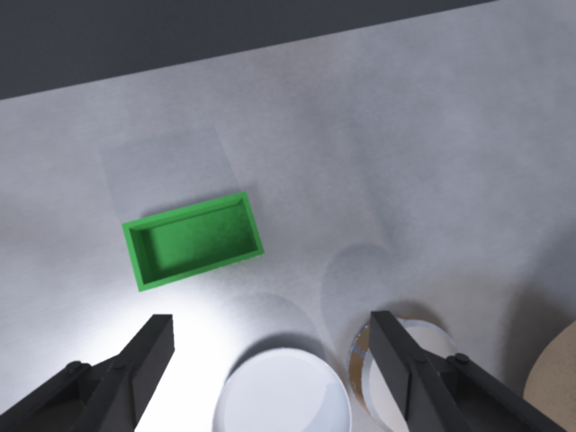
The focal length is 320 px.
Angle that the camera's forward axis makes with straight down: 13°
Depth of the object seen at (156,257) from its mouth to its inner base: 2.9 cm
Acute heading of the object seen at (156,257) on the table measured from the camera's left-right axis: 17°
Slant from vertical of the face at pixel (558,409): 21°
